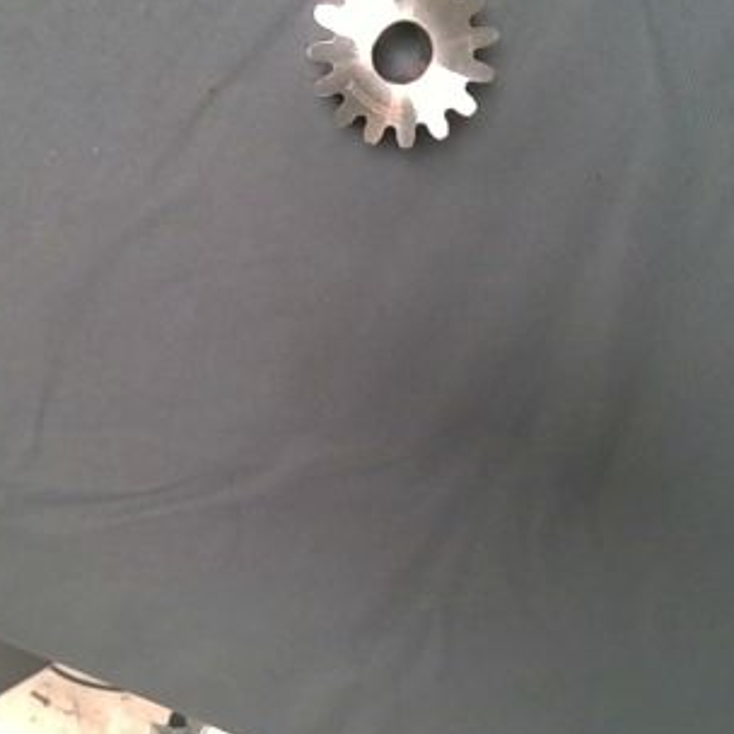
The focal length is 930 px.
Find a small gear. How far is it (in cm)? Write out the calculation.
Location: (389, 6)
Edges: (329, 95), (483, 0)
Span in pixels = sqrt((483 - 329)^2 + (95 - 0)^2) = 181 px
True span ≈ 5.1 cm
Distance from the camera = focal length * true span / span in pixels = 930 * 5.1 / 181 = 26.2 cm
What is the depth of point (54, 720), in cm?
160.0
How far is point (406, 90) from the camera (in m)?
0.274
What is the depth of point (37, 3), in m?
0.274
